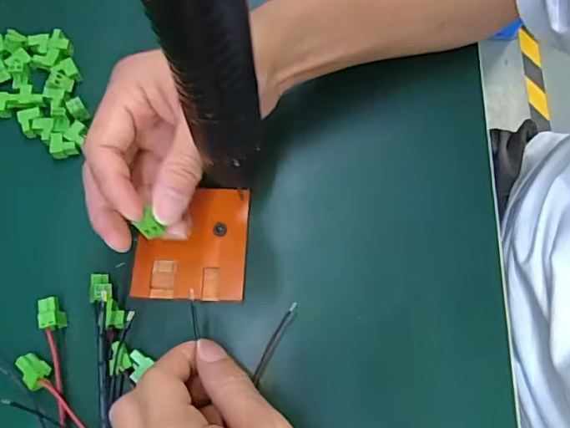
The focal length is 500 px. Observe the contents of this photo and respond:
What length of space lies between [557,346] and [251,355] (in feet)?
0.650

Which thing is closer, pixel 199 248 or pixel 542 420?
pixel 199 248

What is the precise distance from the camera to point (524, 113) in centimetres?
128.7

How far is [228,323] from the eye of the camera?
12.66 inches

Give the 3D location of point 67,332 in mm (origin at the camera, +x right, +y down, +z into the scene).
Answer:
(-139, 75, 321)

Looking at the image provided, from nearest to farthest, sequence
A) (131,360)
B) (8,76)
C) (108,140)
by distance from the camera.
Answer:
(108,140)
(131,360)
(8,76)

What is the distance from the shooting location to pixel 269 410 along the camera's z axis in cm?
24.8

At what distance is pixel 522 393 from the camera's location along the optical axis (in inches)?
15.55

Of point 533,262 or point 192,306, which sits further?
point 533,262

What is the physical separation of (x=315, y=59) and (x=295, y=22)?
0.029 meters

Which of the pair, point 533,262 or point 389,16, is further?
point 533,262

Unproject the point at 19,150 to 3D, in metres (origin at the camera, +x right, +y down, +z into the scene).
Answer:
(-0.192, -0.046, 0.365)

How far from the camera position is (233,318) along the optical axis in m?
0.323

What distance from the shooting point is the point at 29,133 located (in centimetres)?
36.3

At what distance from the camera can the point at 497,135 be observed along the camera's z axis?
0.519 metres

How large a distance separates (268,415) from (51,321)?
0.153m

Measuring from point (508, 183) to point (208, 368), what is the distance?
0.349 meters

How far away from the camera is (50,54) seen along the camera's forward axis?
0.384 meters

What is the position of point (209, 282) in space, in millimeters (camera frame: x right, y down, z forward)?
(-49, 44, 326)

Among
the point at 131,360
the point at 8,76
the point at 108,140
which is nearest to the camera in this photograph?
the point at 108,140

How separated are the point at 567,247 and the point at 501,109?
1.036m

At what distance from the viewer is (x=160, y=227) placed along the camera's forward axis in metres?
0.270

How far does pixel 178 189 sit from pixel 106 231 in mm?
46
